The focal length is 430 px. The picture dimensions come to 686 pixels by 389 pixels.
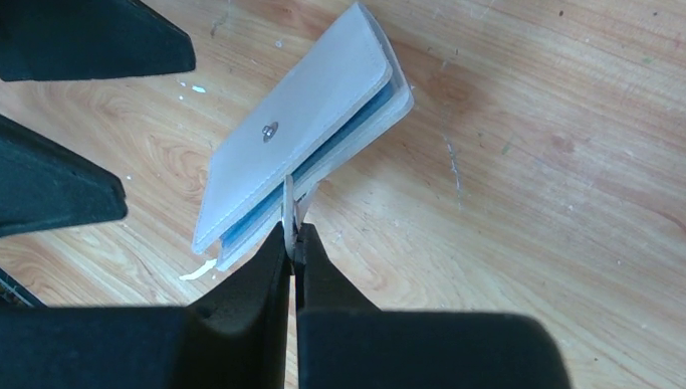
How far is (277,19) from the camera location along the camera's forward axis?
0.204m

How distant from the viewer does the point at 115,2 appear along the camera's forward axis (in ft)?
0.460

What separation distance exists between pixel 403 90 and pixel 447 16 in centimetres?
6.6

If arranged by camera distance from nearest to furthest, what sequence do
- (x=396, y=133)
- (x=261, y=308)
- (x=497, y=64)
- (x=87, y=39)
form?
(x=261, y=308) < (x=87, y=39) < (x=497, y=64) < (x=396, y=133)

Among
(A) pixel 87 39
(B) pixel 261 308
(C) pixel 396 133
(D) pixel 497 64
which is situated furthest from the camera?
(C) pixel 396 133

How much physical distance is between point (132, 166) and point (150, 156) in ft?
0.057

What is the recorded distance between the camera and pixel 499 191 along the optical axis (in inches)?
7.36

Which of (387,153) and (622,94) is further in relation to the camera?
(387,153)

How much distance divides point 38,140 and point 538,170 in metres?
0.172

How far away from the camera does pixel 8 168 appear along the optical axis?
9.0 centimetres

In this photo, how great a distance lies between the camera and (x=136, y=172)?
10.12 inches

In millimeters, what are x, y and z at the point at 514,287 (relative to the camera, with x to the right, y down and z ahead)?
(74, 40, 194)

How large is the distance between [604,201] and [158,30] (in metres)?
0.181

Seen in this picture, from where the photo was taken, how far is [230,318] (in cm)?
6.9

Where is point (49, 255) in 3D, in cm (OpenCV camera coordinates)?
(-21.6, 4.5, 30.4)

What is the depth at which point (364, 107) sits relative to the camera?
0.138 meters

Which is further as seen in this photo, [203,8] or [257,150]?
[203,8]

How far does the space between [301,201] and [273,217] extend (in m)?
0.013

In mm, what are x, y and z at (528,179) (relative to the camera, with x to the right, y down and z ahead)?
(76, -6, 182)

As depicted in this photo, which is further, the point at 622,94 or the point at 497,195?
the point at 497,195

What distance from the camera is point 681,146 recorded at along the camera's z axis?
0.162 meters

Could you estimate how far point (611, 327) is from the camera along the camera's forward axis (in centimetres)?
18.5

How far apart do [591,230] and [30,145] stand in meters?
0.191
